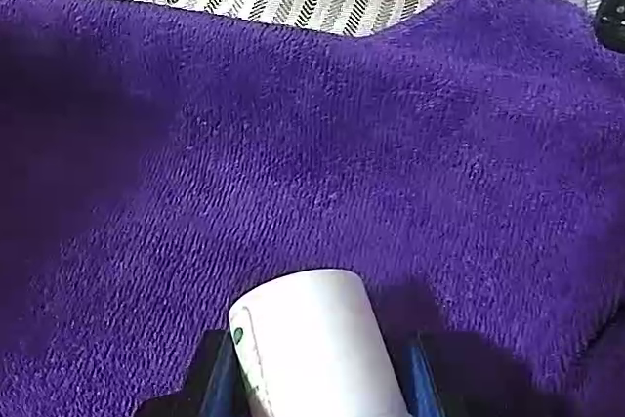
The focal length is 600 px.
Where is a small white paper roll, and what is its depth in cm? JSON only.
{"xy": [321, 381], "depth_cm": 10.0}
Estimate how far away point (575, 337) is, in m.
0.113
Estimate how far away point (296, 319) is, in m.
0.107
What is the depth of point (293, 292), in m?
0.110
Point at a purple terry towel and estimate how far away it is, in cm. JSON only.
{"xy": [56, 191], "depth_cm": 15.1}
